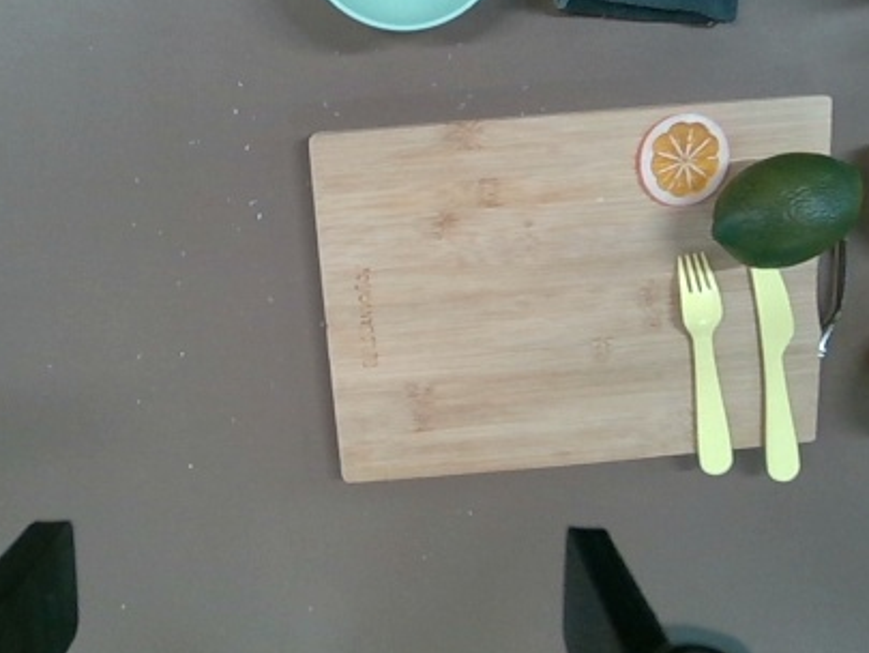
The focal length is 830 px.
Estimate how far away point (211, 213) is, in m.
0.541
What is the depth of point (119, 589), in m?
0.601
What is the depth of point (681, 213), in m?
0.533
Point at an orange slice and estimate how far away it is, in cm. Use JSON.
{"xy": [685, 153], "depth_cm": 52.1}
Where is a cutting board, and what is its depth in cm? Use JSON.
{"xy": [503, 321], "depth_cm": 54.8}
